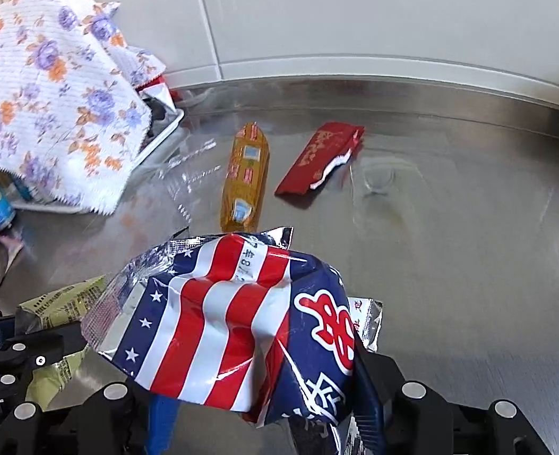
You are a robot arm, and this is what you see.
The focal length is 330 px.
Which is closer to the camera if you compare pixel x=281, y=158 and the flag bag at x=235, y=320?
the flag bag at x=235, y=320
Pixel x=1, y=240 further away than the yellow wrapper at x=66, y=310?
yes
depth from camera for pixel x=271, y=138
41.4 centimeters
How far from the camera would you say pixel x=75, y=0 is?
31.3 centimeters
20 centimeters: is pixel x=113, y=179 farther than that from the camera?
yes
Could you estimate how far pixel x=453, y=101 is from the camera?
39.2 centimeters
